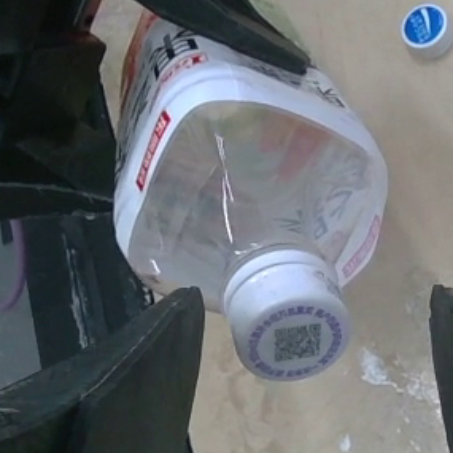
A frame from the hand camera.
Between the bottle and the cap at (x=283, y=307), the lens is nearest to the cap.
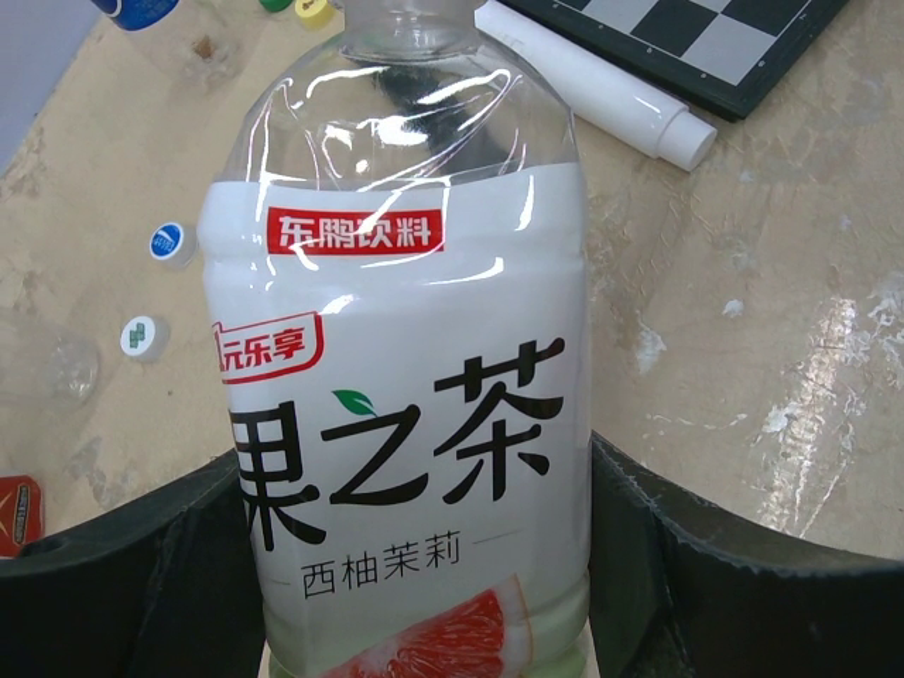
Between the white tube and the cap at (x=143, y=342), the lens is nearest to the white tube.
